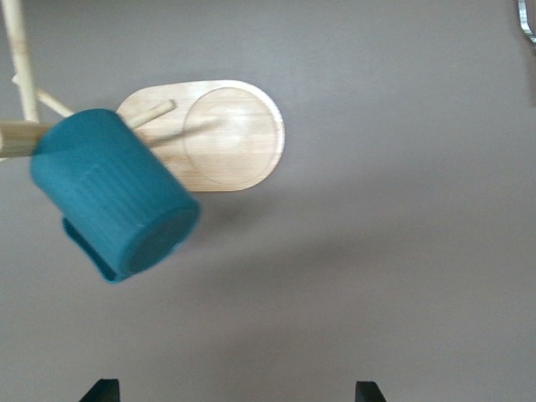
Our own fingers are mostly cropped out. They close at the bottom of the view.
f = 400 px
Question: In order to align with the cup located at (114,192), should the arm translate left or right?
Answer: left

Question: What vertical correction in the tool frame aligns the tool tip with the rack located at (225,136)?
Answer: up 16.0 centimeters

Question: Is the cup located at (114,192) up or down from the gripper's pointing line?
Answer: up

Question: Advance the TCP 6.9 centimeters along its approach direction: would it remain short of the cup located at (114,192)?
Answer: yes

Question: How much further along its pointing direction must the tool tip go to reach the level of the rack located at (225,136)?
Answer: 35.3 centimeters

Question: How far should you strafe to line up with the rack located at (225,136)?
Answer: left 3.9 centimeters

